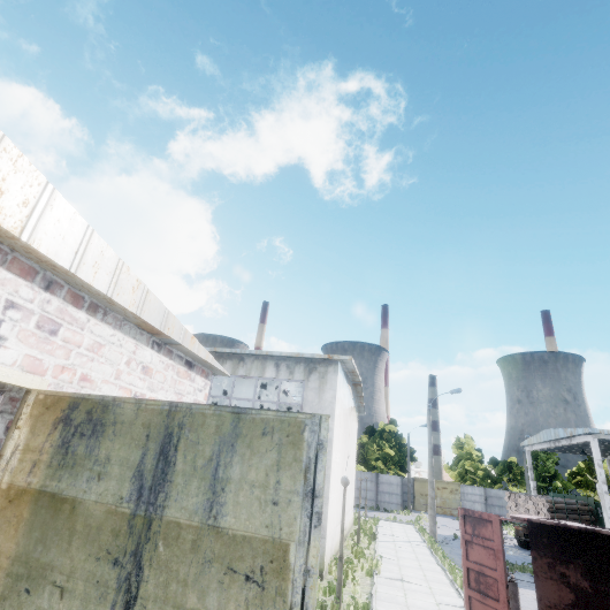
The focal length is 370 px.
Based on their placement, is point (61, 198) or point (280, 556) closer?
point (280, 556)

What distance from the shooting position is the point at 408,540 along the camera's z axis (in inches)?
980

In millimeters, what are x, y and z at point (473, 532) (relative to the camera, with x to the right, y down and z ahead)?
(4248, 5756, 9691)

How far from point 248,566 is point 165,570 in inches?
22.3

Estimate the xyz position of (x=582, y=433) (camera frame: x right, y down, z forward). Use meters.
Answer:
(19.71, 9.12, 27.19)

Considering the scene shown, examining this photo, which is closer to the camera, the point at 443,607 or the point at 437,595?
the point at 443,607

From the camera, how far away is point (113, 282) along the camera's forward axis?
390cm

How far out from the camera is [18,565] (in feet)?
8.63

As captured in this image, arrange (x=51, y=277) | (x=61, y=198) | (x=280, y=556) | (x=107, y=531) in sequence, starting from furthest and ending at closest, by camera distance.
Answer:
(x=51, y=277), (x=61, y=198), (x=107, y=531), (x=280, y=556)

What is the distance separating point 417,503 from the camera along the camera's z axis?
1960 inches

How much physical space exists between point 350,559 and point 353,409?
1119 centimetres

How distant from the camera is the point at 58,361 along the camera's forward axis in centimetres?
355

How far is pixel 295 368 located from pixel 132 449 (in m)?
14.1

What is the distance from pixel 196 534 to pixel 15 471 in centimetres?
173

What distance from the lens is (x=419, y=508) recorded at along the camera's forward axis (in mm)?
49528

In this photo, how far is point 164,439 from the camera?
273 centimetres

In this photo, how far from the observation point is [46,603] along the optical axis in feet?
8.13

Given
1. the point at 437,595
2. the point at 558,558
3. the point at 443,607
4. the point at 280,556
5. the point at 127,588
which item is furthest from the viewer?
the point at 437,595

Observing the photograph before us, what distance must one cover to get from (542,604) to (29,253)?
1285 cm

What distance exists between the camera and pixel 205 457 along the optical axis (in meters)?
2.60

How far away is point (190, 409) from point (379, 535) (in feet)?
89.4

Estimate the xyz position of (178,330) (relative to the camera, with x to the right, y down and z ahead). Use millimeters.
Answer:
(-1812, 371, 5227)

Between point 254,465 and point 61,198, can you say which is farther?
point 61,198
